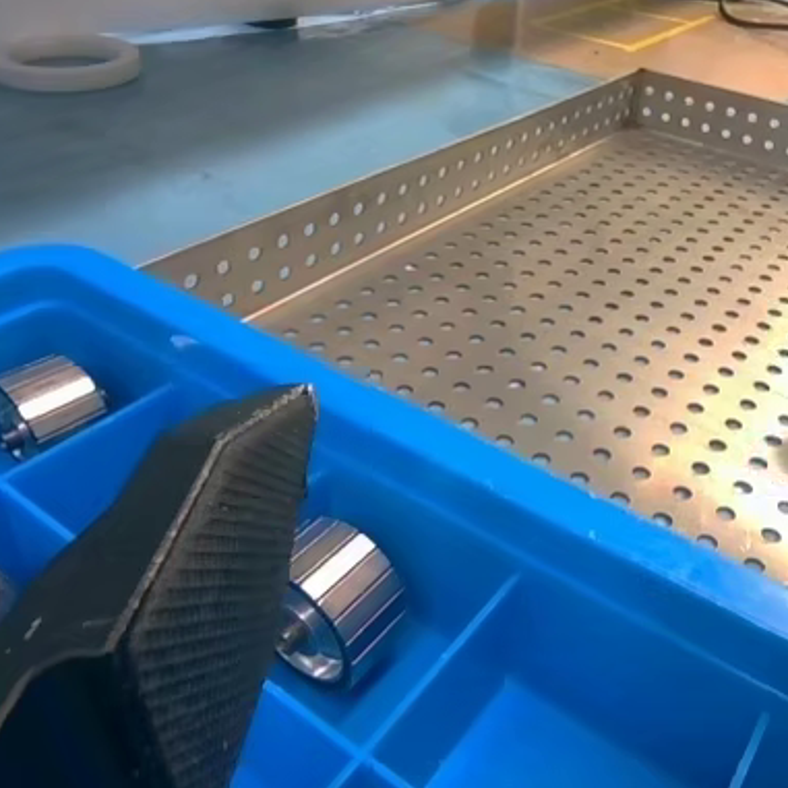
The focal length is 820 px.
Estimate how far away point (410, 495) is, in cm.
18.8
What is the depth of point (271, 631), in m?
0.086
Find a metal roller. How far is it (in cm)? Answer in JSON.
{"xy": [344, 607], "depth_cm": 17.4}
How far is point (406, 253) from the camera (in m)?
0.384
